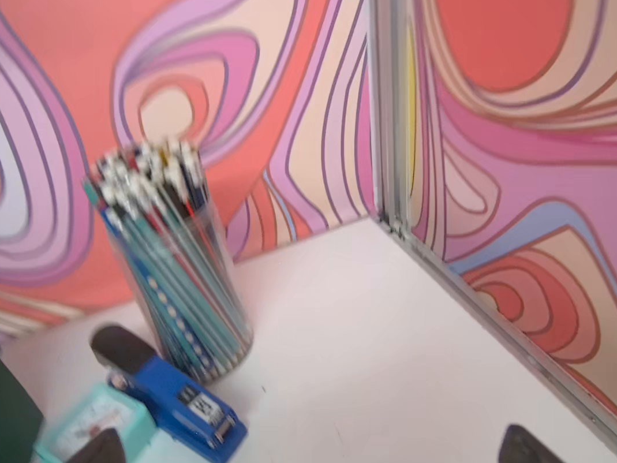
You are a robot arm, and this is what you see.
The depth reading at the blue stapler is 27.7 cm.
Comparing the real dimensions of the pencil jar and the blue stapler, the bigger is the pencil jar.
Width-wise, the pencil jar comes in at 7.7 cm.
